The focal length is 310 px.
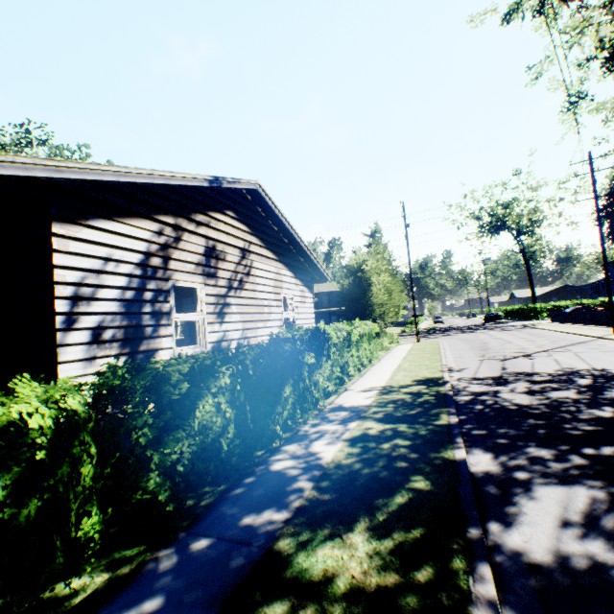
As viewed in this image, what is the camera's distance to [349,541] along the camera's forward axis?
3.24m

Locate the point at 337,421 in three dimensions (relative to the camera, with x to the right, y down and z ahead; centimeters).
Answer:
(71, 268, 718)

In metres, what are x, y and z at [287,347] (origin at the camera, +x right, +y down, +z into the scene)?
(-0.44, 0.92, 6.91)

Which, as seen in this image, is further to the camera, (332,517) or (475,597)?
(332,517)

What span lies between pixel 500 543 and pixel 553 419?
4462mm

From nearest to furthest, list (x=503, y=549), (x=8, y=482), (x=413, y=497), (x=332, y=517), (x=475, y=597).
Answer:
(x=475, y=597)
(x=8, y=482)
(x=503, y=549)
(x=332, y=517)
(x=413, y=497)

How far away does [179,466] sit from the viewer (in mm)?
3998

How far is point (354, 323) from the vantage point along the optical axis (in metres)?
12.8

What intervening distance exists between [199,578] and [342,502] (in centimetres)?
180

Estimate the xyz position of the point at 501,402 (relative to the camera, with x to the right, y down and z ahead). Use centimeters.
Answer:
(498, 244, 786)

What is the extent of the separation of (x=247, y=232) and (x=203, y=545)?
776 cm

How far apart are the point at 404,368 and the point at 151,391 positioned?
447 inches

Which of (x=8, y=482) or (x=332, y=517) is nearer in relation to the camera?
(x=8, y=482)

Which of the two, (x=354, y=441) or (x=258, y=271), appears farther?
(x=258, y=271)

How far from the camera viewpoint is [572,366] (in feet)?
37.4

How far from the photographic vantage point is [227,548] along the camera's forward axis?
3.31 metres

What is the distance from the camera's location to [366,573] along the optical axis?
9.25 feet

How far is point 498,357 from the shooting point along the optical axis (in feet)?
48.8

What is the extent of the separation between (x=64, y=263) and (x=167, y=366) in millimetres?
2291

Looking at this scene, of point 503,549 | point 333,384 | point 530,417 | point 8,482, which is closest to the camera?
point 8,482

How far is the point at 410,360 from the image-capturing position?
1580cm

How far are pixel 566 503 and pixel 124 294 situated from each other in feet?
23.2

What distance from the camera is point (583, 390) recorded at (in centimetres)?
817
